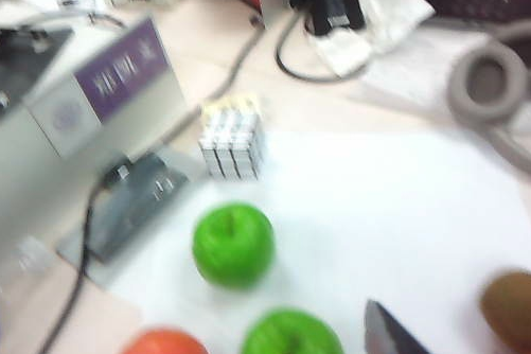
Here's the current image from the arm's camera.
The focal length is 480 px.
[request] in the photo, does the kiwi have to go down or up to get to the green apple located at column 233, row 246?
[reply] up
[request] Left or right: which way does the green apple travel to reach the kiwi in this shot?
[reply] right
[request] Would the fingertips undershoot the kiwi if the gripper advanced 40 cm?
[reply] no
